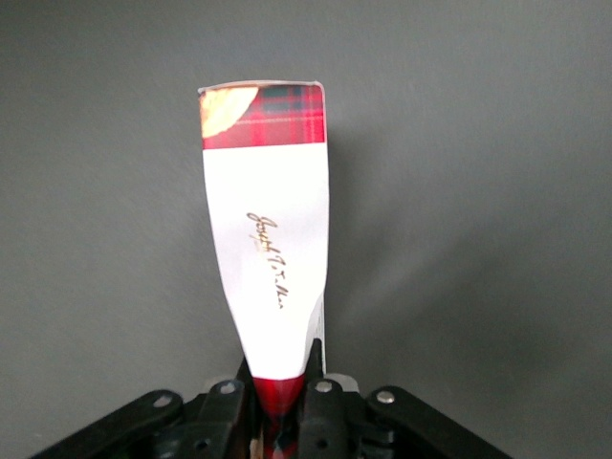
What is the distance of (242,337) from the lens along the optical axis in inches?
4.28

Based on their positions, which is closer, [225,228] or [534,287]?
[225,228]

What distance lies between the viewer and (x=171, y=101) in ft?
0.650

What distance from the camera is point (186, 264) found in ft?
0.674

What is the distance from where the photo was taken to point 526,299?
0.627ft

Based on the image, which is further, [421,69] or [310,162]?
[421,69]

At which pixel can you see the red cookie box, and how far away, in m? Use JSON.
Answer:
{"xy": [267, 249], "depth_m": 0.101}

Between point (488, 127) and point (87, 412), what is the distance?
10.87 inches

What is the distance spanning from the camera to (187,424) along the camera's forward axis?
10.4 centimetres

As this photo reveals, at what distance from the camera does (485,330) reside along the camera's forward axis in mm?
195

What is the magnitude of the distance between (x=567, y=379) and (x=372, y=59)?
0.194 m

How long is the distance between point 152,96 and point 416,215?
154 millimetres

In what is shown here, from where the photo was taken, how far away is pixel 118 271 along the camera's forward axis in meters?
0.210

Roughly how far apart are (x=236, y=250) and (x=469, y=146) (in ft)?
0.461

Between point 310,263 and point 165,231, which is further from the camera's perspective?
point 165,231

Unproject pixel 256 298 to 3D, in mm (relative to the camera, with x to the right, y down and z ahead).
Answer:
(-15, 18, 105)

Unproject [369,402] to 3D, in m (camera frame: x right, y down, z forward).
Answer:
(0.018, 0.049, 0.108)

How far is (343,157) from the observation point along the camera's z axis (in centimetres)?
19.4
